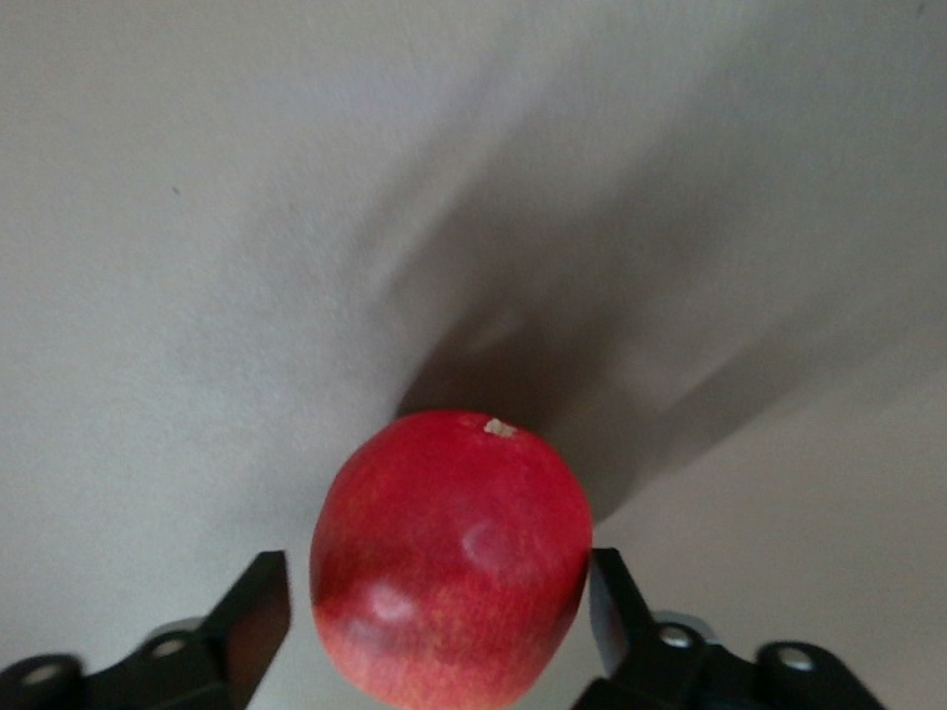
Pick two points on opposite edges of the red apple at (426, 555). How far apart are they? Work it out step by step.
Real span: about 6.5 cm
Edge pixels: (319, 516), (574, 609)
Span in the image = sqrt((574 - 319)^2 + (609 - 516)^2) = 271 px
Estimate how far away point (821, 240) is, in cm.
14.1
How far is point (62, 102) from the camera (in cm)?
14.8
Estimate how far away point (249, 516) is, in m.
0.206
